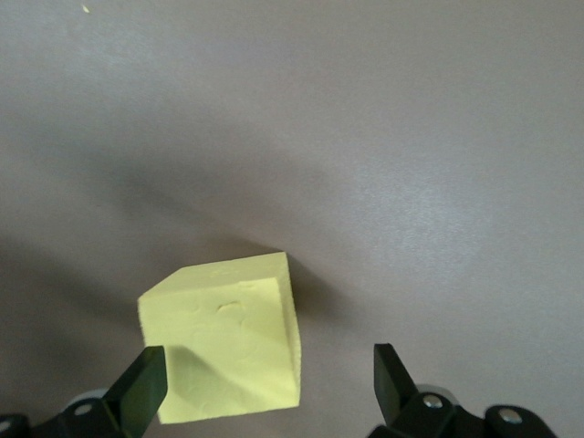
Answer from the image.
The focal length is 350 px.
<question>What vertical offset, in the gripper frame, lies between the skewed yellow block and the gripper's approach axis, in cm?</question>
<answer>up: 2.0 centimetres</answer>
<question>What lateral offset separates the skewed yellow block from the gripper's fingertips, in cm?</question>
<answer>left: 2.0 centimetres</answer>
